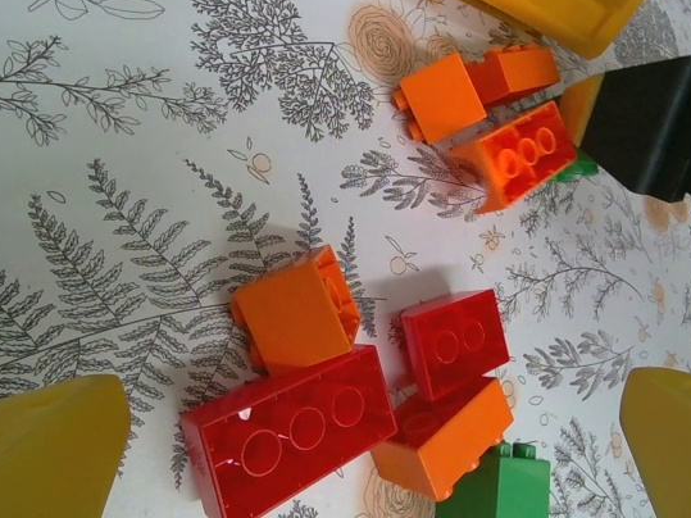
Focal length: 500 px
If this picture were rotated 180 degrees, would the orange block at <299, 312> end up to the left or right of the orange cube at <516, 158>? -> right
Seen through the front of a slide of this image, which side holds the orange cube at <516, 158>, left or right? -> right
